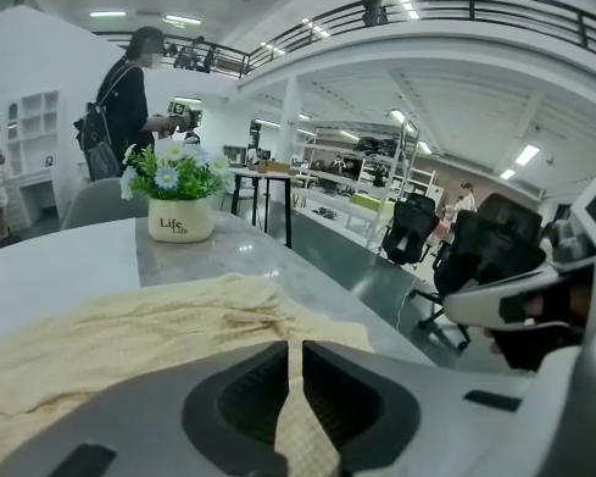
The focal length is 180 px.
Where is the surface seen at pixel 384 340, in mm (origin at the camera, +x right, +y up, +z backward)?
(107, -125, -194)

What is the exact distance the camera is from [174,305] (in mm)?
163

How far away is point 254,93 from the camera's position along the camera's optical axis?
147.26 inches

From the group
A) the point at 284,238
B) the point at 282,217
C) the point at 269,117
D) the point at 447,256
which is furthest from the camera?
the point at 269,117

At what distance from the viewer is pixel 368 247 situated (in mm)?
2340

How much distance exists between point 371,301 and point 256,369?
1526 millimetres

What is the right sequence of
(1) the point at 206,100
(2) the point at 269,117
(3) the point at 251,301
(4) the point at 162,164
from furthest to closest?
(2) the point at 269,117 > (1) the point at 206,100 > (4) the point at 162,164 > (3) the point at 251,301

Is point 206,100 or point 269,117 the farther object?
point 269,117

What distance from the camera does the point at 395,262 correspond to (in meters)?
2.09

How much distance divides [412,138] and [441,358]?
2.53 m

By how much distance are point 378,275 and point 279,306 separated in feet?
6.14

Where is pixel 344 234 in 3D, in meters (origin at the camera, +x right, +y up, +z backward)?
(0.694, 0.058, -2.714)

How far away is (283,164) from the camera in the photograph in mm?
1675

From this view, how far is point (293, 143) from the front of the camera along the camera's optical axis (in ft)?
10.23

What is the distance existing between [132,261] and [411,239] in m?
2.25

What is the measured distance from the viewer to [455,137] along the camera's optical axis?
3399mm

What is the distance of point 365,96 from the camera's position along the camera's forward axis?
3275mm

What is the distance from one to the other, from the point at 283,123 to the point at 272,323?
349.7 cm

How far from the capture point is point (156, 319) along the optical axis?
142 millimetres

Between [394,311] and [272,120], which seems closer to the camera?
[394,311]

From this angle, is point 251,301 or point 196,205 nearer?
point 251,301

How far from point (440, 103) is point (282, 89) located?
318.4 centimetres

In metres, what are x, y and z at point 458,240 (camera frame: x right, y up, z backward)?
(0.959, -0.003, -0.895)
